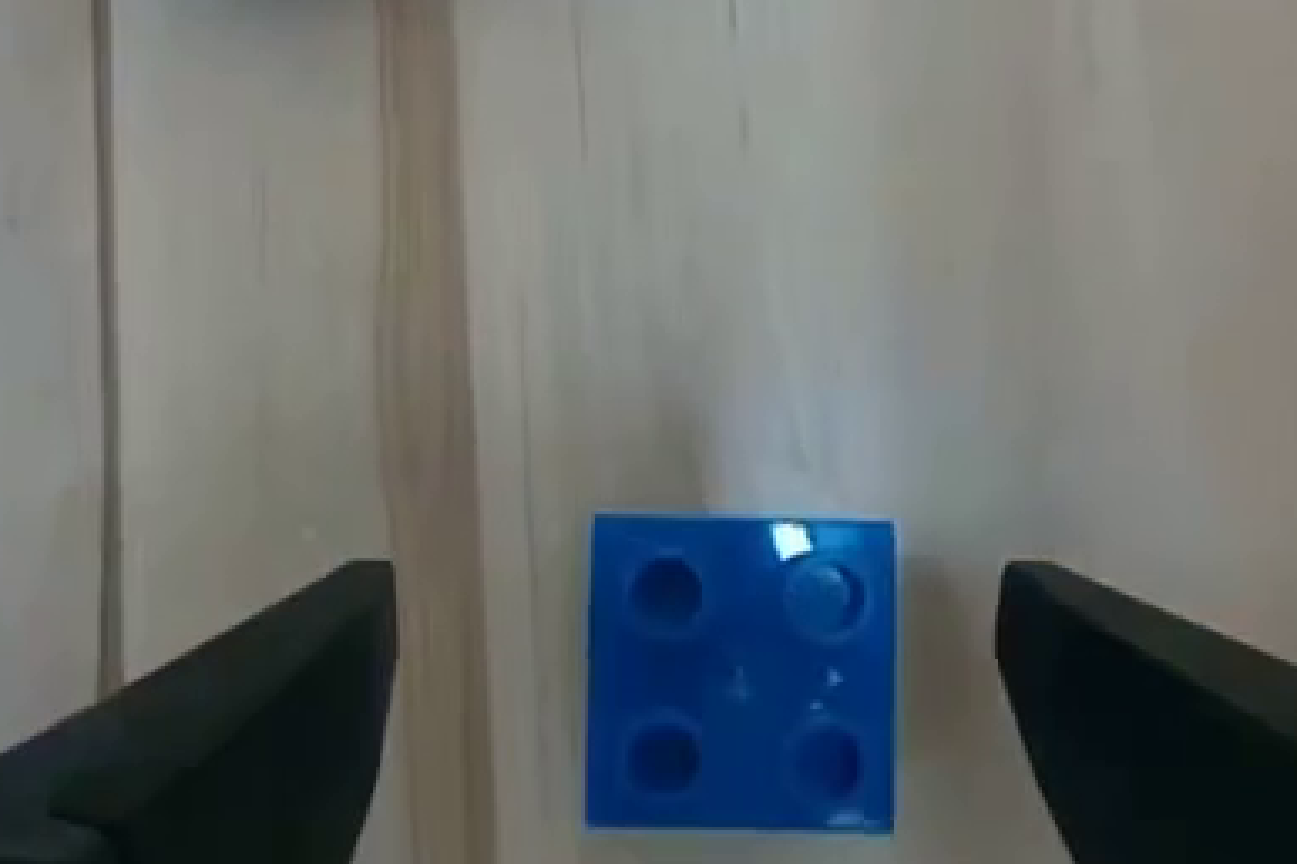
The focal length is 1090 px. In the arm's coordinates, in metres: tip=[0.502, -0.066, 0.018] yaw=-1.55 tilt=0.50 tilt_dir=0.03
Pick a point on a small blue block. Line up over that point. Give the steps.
Small blue block: at (740, 603)
Going straight down, the gripper lands at: (705, 603)
Gap right in the image ≈ 0.003 m
Gap up in the image ≈ 0.000 m
Image right, in the arm's axes = (cos(yaw), sin(yaw)) = (cos(-1.55), sin(-1.55)) = (0.021, -1.000)
Image up, in the arm's axes = (-sin(yaw), cos(yaw)) = (1.000, 0.021)
Move = gap right × image right + gap up × image up = 0.003 × (0.021, -1.000) + 0.000 × (1.000, 0.021) = (0.000, -0.003) m
Goal = tip + move = (0.502, -0.066) + (0.000, -0.003) = (0.502, -0.069) m
Distance to move = √(0.000² + (-0.003)²) = 0.003 m
Lined up to begin with (within 0.02 m)? 0.003 < 0.02, so yes
